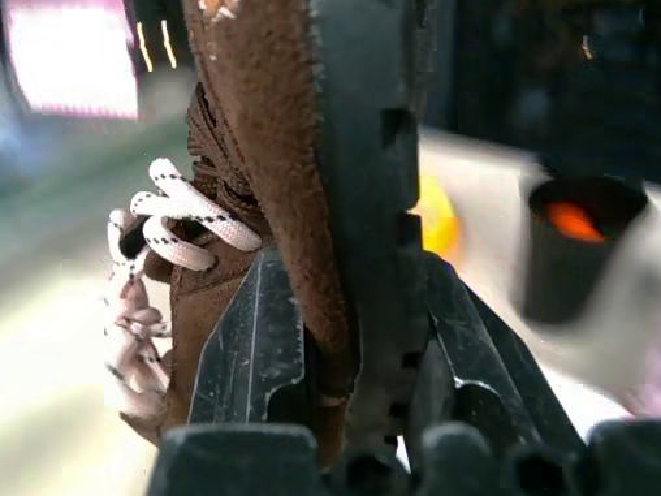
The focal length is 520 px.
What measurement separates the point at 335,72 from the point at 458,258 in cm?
42.6

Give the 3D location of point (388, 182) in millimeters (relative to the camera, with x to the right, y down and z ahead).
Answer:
(8, -9, 69)

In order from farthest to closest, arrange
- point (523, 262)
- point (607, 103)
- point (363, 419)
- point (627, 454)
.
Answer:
point (607, 103) → point (523, 262) → point (363, 419) → point (627, 454)

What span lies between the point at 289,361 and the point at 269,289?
0.047ft

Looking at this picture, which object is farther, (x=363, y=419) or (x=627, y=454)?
(x=363, y=419)

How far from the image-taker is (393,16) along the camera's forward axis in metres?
0.063

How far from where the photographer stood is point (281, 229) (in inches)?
2.62

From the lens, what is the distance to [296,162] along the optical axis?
0.227 feet

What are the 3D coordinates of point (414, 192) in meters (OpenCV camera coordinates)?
(0.011, -0.007, 0.069)

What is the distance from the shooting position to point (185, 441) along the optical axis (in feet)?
0.183

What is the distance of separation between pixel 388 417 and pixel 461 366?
0.79 inches

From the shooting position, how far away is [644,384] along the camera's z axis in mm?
333

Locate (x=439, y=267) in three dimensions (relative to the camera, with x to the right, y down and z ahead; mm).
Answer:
(17, 3, 83)

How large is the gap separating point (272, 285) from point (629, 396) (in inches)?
13.10

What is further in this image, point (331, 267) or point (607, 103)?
point (607, 103)

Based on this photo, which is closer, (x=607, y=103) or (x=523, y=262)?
(x=523, y=262)

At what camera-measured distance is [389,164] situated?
0.070 metres

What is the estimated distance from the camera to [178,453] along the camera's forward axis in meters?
0.055

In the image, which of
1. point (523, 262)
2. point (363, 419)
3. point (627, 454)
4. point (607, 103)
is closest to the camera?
point (627, 454)

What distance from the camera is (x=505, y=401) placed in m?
0.062

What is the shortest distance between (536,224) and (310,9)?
35.3 cm

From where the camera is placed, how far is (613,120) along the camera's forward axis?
0.878 metres

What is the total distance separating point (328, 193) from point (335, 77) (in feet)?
0.049
